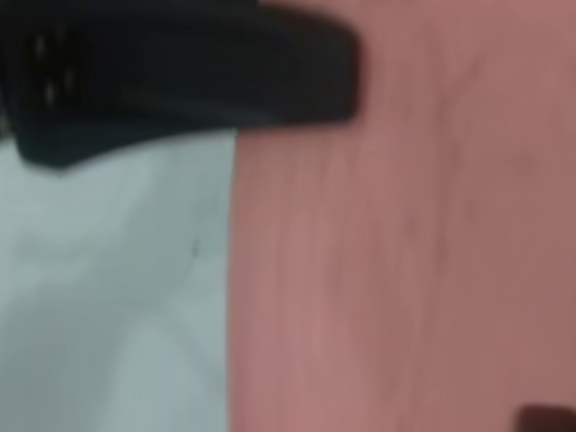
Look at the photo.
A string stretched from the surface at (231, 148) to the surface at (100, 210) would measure 9.9 centimeters.
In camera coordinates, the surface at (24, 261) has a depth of 59.6 centimeters.
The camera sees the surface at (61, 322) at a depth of 55.7 centimeters.
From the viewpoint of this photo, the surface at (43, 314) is 57.0 centimeters away.
